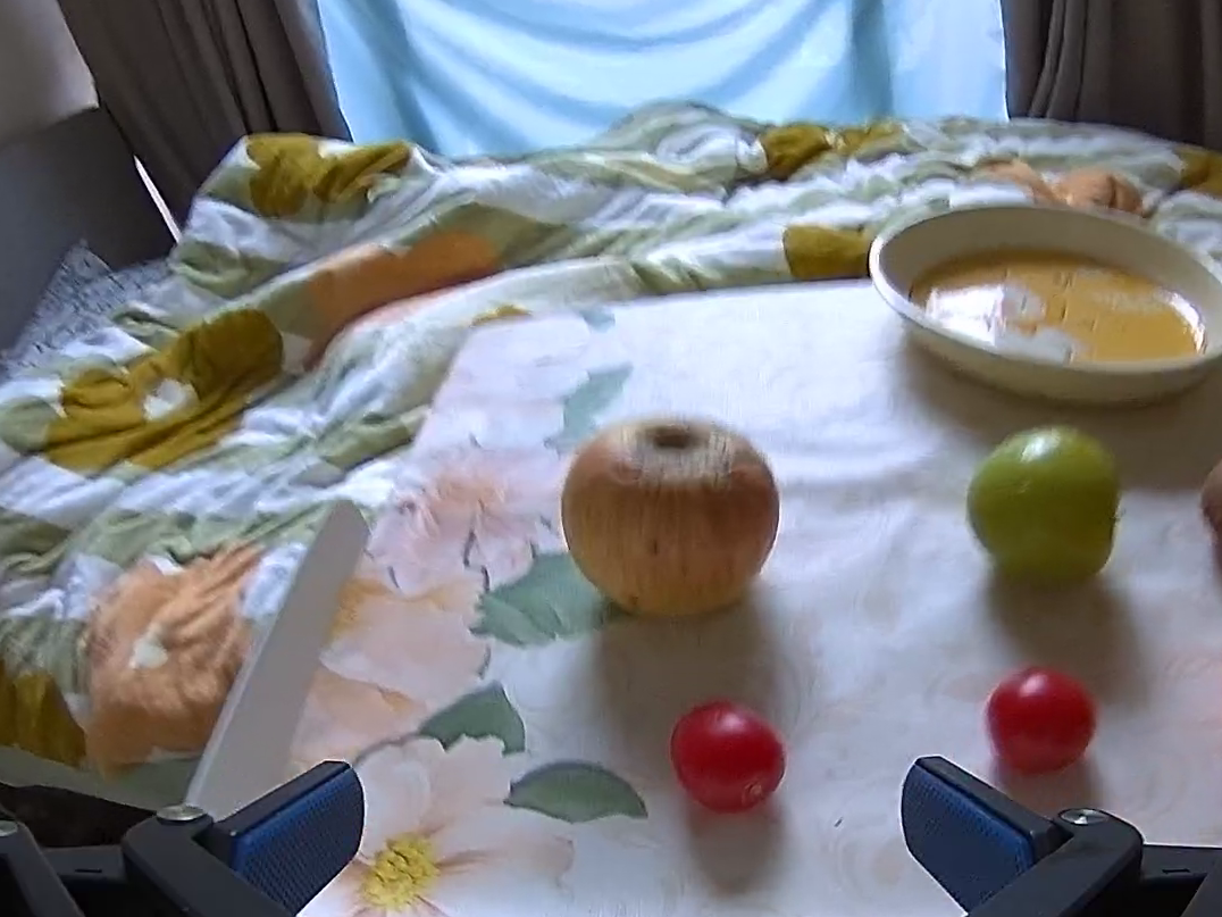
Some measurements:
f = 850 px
[request] Determine which object is narrower in real life: the wrinkled brown apple at (668,502) or the green apple at (1046,492).
[reply] The green apple
[request] In the image, is the wrinkled brown apple at (668,502) down or up with respect to the cream bowl at (914,246)?
[reply] Down
[request] I need the cream bowl at (914,246) at the wrinkled brown apple at (668,502). Do I move it left or right in the picture?
[reply] Left
[request] To place the green apple at (1046,492) at the wrinkled brown apple at (668,502), which direction across the image would it travel, left or right?
[reply] Left
